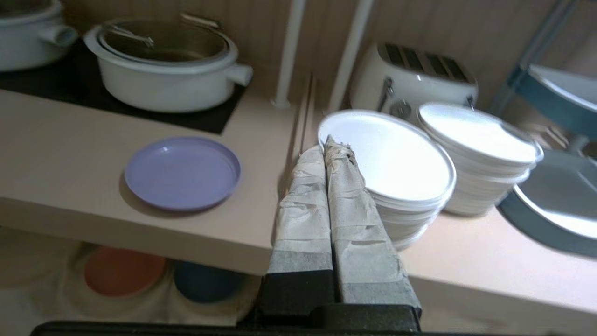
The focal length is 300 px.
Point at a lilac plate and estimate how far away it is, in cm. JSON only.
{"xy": [183, 171], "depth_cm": 55.4}
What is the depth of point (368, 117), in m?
0.586
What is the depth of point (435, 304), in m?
0.536
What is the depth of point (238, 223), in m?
0.496
